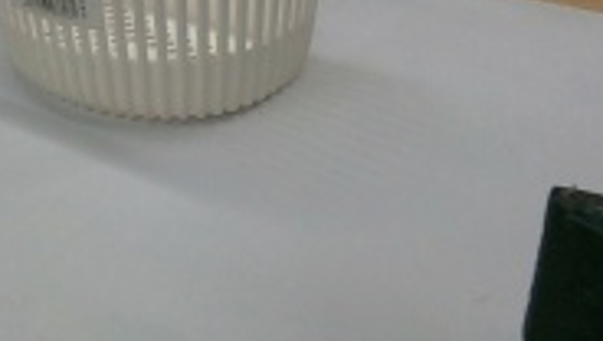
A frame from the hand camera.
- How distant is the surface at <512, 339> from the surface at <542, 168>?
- 86 millimetres.
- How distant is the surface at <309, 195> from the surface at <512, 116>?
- 99 millimetres.
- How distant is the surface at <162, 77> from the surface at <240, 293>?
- 97 millimetres.
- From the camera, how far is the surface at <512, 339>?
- 217 millimetres.
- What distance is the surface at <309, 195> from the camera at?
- 261 millimetres.
